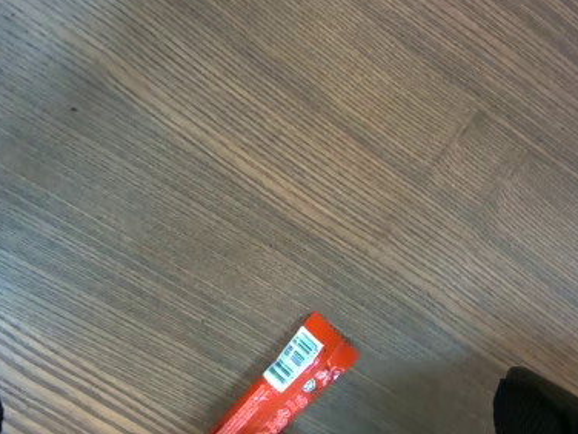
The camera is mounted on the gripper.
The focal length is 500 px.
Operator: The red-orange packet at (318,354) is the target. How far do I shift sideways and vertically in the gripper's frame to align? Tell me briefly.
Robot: Go 1.4 inches to the right and 4.1 inches down.
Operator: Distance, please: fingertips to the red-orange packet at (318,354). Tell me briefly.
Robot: Something like 6.7 inches.
